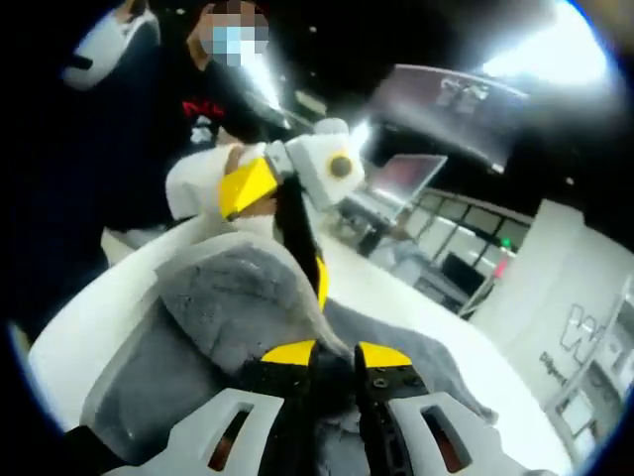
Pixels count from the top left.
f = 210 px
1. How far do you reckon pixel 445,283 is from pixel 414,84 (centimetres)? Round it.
208 cm
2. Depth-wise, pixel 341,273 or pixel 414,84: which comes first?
Pixel 341,273
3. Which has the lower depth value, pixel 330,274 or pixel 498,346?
Pixel 330,274
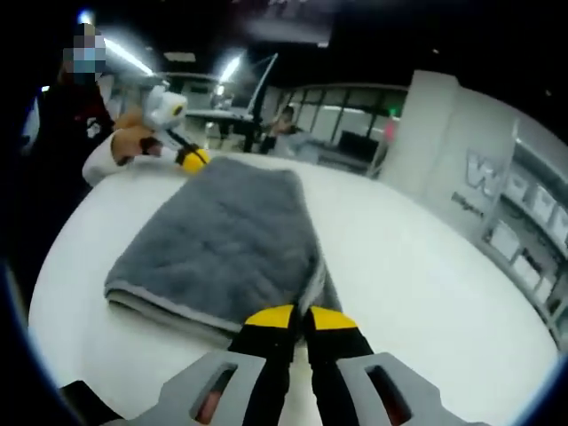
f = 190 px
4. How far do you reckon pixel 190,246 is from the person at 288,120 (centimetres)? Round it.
300 cm
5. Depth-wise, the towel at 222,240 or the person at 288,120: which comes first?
The towel
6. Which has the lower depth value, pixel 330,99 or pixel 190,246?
Pixel 190,246
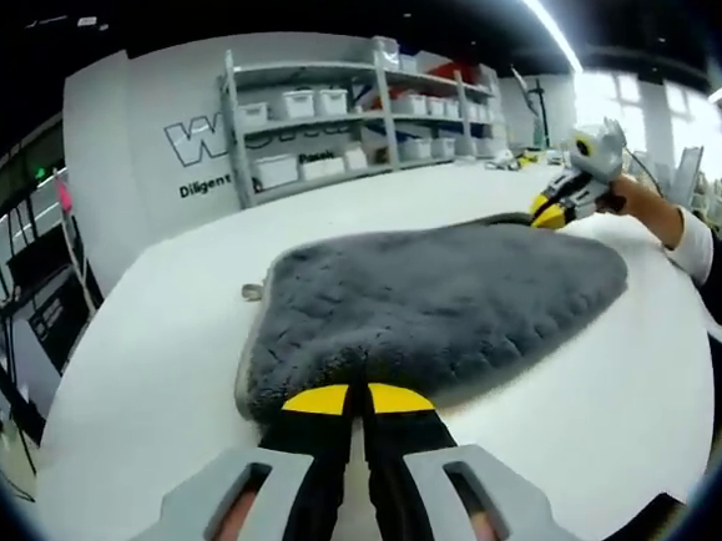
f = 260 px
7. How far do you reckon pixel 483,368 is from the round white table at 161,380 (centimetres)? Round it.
23 cm
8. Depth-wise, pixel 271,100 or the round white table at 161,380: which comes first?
The round white table at 161,380
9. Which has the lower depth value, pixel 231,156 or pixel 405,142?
Pixel 231,156
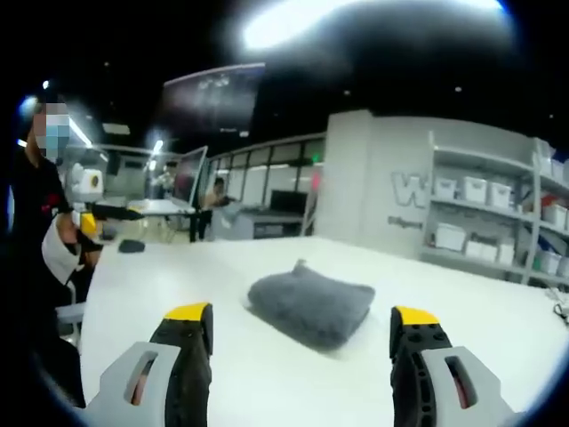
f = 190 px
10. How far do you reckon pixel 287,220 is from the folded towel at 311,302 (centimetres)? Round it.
253 cm
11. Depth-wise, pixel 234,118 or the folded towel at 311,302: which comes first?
The folded towel at 311,302
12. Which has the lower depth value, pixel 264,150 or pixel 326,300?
Pixel 326,300
